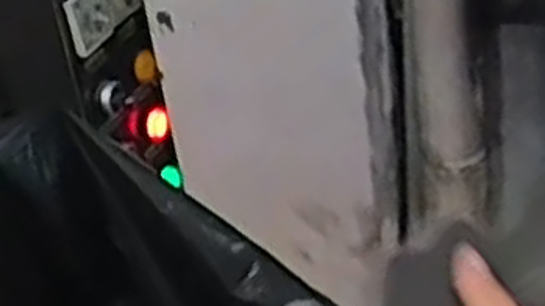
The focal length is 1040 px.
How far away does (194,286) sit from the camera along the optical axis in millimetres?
734

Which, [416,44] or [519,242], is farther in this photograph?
[519,242]

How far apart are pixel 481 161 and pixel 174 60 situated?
1.734ft

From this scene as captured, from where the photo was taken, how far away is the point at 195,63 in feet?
5.60

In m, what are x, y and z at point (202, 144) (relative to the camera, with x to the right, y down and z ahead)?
(-0.121, -0.015, 1.797)

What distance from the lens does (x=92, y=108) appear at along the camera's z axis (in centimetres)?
83.8

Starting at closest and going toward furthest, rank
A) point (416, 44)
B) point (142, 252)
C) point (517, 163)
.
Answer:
1. point (142, 252)
2. point (416, 44)
3. point (517, 163)

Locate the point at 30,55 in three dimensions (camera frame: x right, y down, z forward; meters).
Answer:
(-0.179, -0.072, 0.754)

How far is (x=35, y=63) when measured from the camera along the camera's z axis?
2.501 feet

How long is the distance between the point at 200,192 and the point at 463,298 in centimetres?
134.8

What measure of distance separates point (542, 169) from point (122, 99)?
113.0cm

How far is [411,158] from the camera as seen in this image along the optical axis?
177.1 cm

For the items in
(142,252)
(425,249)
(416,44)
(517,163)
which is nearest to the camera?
(425,249)

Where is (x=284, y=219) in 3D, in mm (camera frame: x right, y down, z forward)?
(21, 116, 1839)

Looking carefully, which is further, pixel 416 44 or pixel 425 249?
pixel 416 44

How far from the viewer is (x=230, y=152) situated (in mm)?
1798

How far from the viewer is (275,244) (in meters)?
1.88

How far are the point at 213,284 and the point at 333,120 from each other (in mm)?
981

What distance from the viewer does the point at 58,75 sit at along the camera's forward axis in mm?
791

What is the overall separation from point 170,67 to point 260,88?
15.8 cm

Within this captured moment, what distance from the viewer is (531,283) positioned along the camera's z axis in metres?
2.06

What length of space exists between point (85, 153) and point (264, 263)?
0.14 metres
